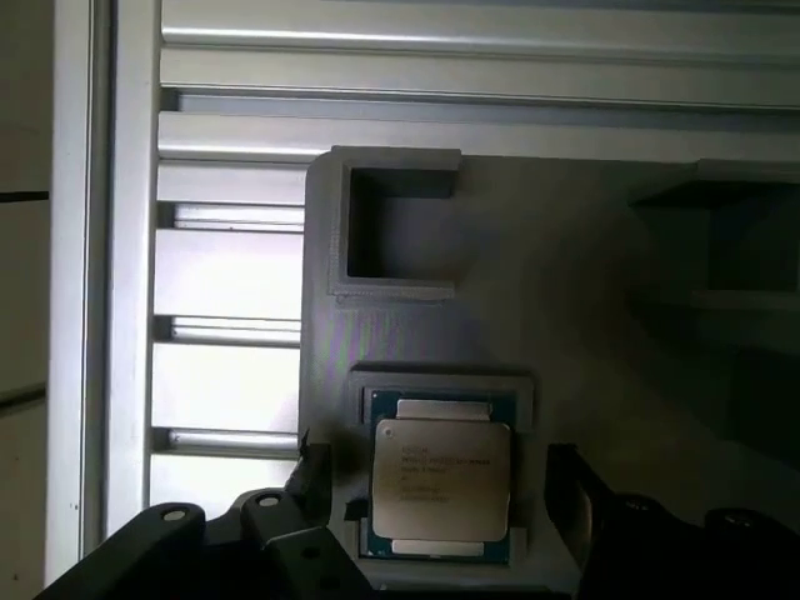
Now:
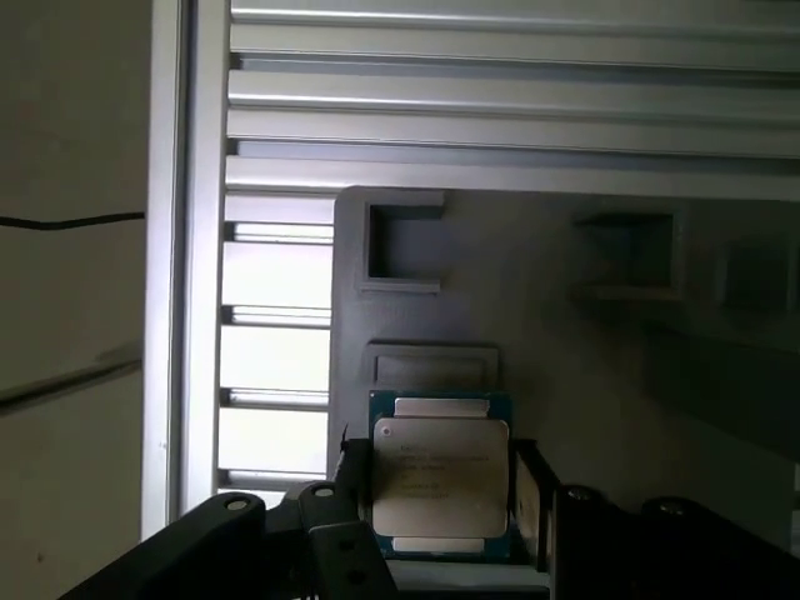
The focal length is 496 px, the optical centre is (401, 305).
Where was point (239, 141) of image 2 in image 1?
[179, 93]
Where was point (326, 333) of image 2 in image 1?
[296, 353]
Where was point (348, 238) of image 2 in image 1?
[323, 223]
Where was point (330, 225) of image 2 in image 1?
[300, 207]
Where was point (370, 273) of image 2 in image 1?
[355, 271]
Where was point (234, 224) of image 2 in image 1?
[173, 205]
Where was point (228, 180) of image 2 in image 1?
[162, 145]
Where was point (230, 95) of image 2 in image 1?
[165, 29]
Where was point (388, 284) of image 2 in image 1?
[379, 287]
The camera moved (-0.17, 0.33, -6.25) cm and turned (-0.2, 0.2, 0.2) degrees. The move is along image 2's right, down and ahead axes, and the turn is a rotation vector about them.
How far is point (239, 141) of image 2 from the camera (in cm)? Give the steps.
Match in image 1: (179, 93)
Lens distortion: small
Without the rotation = (179, 93) rotated by (0.2, -0.2, -0.2) degrees = (176, 91)
Shift in x = 176 − 239 = -63 px
Pixels from centre = 176 − 401 = -225 px
Depth = (focal length × move right − pixels from centre × move ahead) ÷ shift = (496 × (-0.17) − (-225) × (-6.25)) ÷ (-63) = (-84.32 − 1406.25) ÷ (-63) = -1490.57 ÷ (-63) = 23.7 cm
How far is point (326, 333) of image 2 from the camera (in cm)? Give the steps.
Match in image 1: (296, 353)
Lens distortion: small
Without the rotation = (296, 353) rotated by (0.2, -0.2, -0.2) degrees = (294, 352)
Shift in x = 294 − 326 = -32 px
Pixels from centre = 294 − 401 = -107 px
Depth = (focal length × move right − pixels from centre × move ahead) ÷ shift = (496 × (-0.17) − (-107) × (-6.25)) ÷ (-32) = (-84.32 − 668.75) ÷ (-32) = -753.07 ÷ (-32) = 23.5 cm
